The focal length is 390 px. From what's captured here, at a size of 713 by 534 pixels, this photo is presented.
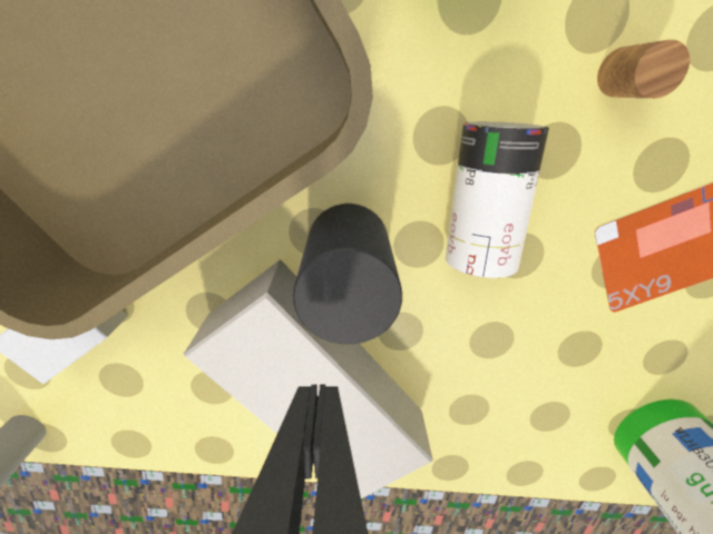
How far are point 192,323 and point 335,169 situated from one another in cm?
11.5

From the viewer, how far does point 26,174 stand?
175 mm

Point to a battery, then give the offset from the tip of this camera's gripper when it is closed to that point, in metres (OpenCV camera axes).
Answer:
(494,196), offset (0.066, -0.069, 0.029)

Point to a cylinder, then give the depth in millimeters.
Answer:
(348, 277), 137 millimeters

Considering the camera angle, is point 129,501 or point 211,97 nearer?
point 211,97

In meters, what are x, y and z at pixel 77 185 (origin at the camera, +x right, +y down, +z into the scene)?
(-0.127, -0.037, 0.178)

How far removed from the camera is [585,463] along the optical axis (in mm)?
264

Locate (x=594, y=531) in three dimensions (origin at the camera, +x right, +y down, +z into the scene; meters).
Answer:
(0.922, 1.026, 1.510)

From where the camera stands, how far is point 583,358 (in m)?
0.227

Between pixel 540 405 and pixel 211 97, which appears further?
pixel 540 405

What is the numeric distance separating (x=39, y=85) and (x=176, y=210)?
7.1 cm

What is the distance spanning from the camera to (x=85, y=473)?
4.365 ft

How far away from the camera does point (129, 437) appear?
0.247m

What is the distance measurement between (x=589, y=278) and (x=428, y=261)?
8.7 cm

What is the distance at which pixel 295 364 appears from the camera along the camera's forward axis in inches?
7.01

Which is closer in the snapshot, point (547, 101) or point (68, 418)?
point (547, 101)

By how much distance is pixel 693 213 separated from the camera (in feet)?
0.624

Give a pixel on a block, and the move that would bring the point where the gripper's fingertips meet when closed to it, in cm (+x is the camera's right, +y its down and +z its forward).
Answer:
[289,356], offset (-1.9, -0.1, 5.2)

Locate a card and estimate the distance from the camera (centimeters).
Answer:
(657, 249), 19.8 centimeters

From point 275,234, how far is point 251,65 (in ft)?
0.244

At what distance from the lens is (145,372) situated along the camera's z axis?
226mm
